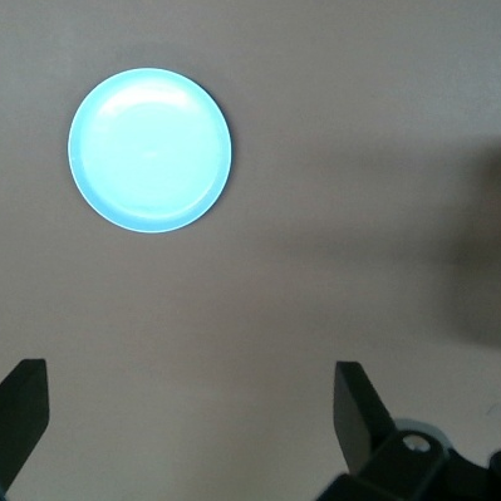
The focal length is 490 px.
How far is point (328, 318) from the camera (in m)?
0.596
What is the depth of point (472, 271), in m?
0.578
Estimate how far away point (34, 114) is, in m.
0.567
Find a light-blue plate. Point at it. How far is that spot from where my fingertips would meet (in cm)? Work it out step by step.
Where the fingertips would meet: pixel (190, 389), depth ~ 16.4 cm
Light-blue plate: pixel (148, 133), depth ~ 56.0 cm
Ahead = object depth - fingertip depth = 56.0 - 16.4 = 39.6 cm
Right of the fingertips ~ -7.3 cm
Down from the fingertips ~ -14.4 cm
Straight-line distance = sqrt(ahead**2 + right**2 + down**2) = sqrt(39.6**2 + (-7.3)**2 + (-14.4)**2) = 42.8 cm
